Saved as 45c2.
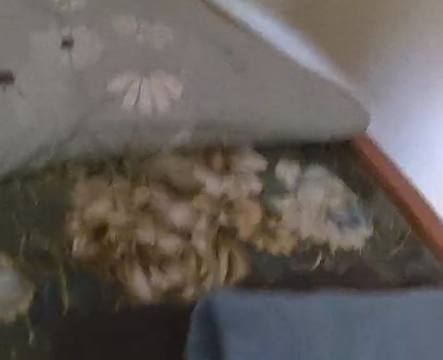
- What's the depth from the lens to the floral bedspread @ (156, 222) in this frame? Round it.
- around 48 cm
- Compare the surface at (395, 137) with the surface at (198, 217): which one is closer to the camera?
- the surface at (198, 217)
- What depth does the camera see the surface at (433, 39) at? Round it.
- around 172 cm
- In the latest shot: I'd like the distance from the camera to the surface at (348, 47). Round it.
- around 214 cm
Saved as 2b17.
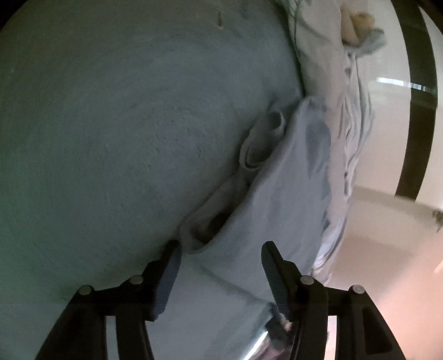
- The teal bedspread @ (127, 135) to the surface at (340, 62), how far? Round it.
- around 30 cm
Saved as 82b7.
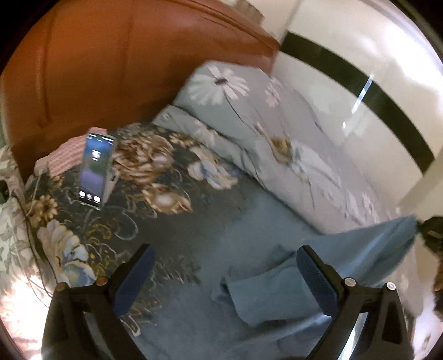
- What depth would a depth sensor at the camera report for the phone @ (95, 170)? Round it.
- around 29 cm
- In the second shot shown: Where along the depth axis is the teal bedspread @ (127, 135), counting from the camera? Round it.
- around 10 cm
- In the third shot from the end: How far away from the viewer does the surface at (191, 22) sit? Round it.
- around 103 cm
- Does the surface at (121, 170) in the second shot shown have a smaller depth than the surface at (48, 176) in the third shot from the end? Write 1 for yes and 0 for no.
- 1
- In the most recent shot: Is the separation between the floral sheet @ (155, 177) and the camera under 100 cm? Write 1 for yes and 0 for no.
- 1
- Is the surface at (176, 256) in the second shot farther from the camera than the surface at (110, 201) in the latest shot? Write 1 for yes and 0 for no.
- 0
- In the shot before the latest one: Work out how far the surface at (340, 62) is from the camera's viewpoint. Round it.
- around 19 cm
